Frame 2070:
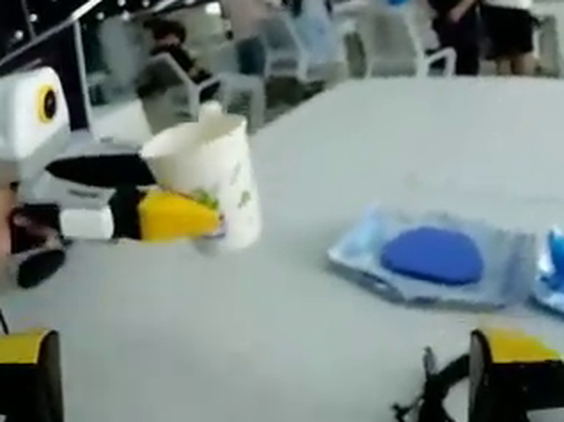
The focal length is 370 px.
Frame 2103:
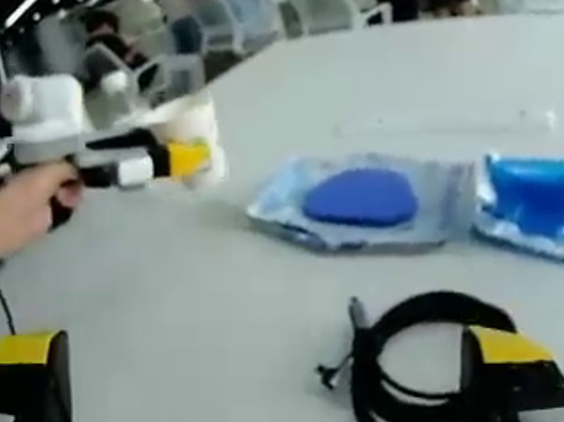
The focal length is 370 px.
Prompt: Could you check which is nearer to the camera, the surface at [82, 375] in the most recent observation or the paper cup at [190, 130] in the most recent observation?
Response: The surface at [82, 375] in the most recent observation is closer.

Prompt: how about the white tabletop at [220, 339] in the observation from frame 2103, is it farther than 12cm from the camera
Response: Yes.

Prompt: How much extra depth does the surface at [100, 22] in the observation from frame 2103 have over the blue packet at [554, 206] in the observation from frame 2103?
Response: It's 211.4cm deeper.

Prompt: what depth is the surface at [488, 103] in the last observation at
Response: Close to 43.3cm.

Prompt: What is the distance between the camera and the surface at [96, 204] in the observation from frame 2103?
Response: That's 54.7cm.

